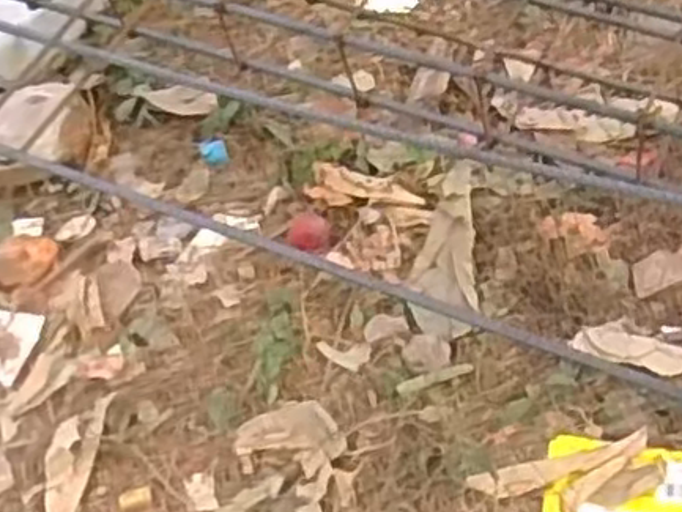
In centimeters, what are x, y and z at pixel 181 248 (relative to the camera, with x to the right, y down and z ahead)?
(-15.8, -0.9, 108.8)

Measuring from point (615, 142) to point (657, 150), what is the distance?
0.052 m

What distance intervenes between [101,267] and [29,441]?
19.6cm

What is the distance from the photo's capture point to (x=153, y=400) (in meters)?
0.962

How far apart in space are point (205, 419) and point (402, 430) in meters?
0.183

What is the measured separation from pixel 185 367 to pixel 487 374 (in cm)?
28.5

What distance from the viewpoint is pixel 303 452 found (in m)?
0.896

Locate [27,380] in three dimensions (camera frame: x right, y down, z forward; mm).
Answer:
(-286, 116, 1018)

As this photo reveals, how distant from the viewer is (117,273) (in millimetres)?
1079

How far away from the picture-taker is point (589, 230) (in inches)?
38.15

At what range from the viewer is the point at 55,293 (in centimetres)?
107.7

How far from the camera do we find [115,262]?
1.090 metres

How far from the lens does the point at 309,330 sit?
981 mm

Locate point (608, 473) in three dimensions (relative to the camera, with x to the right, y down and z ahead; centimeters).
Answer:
(22.8, 18.5, 82.1)

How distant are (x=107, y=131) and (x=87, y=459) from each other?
41.9cm

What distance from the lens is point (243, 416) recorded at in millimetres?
936

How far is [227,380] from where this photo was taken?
95.8 cm
